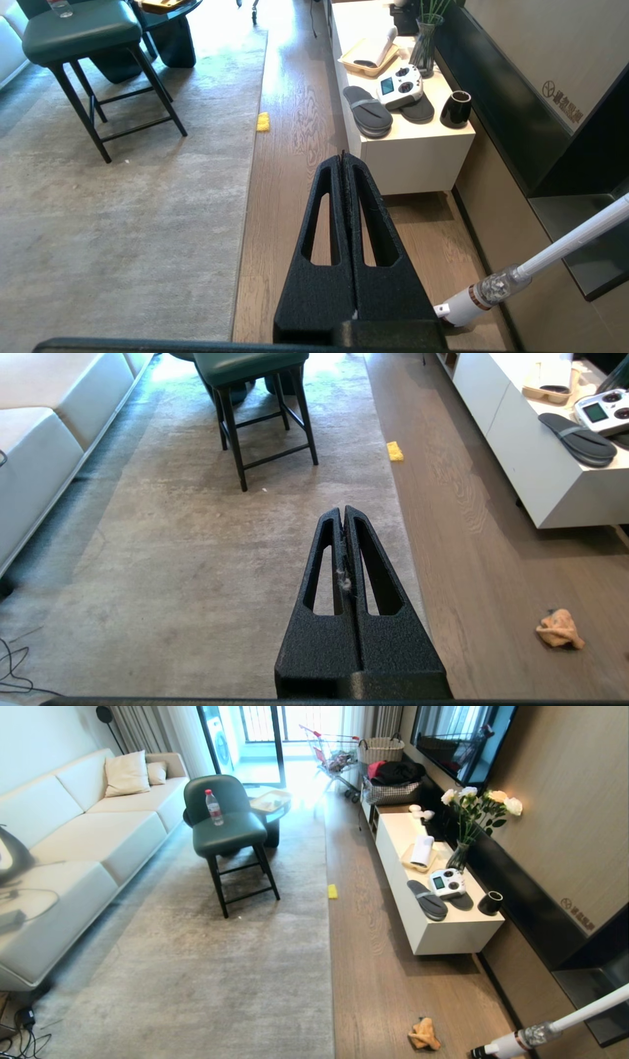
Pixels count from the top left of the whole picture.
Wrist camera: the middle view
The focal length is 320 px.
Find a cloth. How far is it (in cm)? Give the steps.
Pixel: (559, 629)
Edge pixels: (546, 644), (575, 626)
Apparent span = sqrt((575 - 546)^2 + (644 - 626)^2) = 34 px
Real span ≈ 10.9 cm
Distance from the camera = focal length * real span / apparent span = 320 * 10.9 / 34 = 102.6 cm
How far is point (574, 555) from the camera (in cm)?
125.6
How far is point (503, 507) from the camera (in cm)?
142.7
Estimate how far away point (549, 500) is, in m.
1.138
